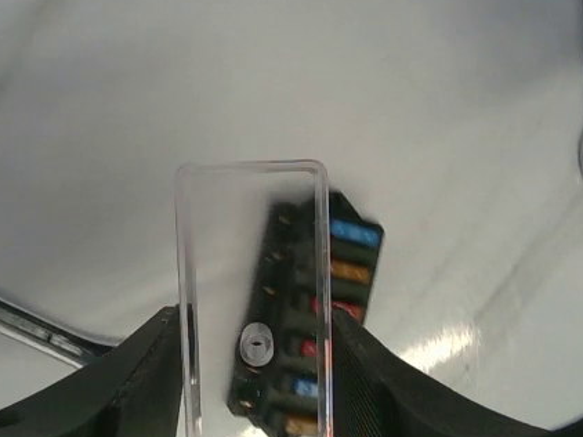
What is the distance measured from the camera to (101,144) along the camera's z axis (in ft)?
0.72

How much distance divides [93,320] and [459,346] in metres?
0.17

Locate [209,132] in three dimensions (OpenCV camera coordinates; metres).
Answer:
(-0.036, -0.037, 0.234)

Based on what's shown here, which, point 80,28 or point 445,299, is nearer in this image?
point 80,28

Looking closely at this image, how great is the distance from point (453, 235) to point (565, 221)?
6.4cm

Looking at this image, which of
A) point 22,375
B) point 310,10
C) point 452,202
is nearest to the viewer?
point 22,375

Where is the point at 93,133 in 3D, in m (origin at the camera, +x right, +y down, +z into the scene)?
(-0.082, -0.035, 0.220)

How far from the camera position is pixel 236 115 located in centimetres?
23.7

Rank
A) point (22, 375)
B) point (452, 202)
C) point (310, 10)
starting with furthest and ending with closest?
1. point (452, 202)
2. point (310, 10)
3. point (22, 375)

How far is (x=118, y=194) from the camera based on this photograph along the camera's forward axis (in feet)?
0.73

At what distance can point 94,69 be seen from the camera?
22.0 centimetres

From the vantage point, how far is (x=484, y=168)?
0.27 meters

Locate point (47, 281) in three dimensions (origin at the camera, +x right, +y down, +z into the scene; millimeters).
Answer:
(-100, 26, 214)

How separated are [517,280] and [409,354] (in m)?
0.07

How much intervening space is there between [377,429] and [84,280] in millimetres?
167

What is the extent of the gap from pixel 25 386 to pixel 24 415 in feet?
0.53

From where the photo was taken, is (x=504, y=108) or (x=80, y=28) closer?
(x=80, y=28)

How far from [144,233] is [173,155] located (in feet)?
0.12

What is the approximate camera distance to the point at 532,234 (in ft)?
0.92

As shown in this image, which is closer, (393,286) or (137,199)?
(137,199)

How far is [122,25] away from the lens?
22.4cm

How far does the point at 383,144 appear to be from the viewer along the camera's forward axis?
0.26m

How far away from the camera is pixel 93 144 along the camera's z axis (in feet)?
0.72
